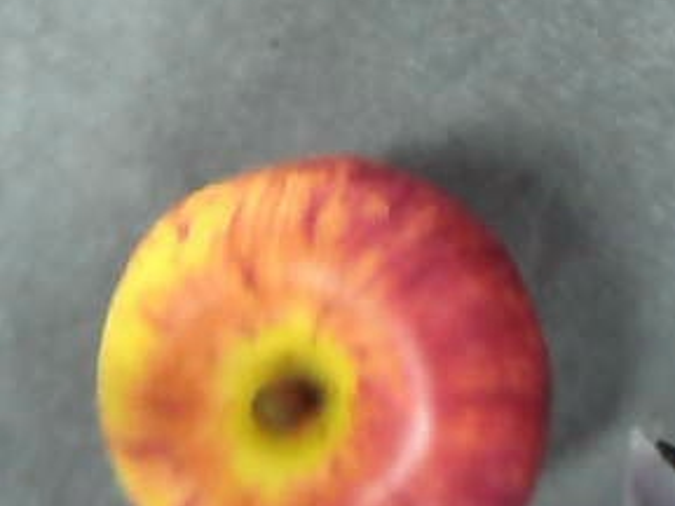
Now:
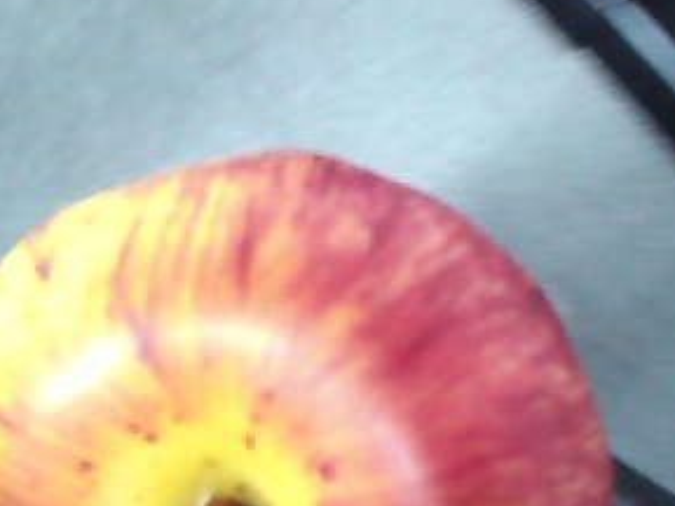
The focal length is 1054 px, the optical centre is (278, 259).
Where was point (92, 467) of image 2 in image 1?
moved
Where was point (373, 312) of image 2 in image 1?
moved
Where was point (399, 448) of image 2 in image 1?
moved
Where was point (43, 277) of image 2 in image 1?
moved
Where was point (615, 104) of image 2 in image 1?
out of view
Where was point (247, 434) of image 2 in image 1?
moved
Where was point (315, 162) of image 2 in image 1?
moved
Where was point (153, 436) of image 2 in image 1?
moved
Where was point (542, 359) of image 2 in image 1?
moved
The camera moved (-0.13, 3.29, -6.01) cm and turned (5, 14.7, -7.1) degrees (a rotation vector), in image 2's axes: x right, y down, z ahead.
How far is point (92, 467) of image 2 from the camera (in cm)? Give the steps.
Same point in image 1: it moved, so can't triangulate
Estimated depth: about 8.9 cm
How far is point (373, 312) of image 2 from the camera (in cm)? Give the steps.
Same point in image 1: it moved, so can't triangulate
Estimated depth: about 8.8 cm
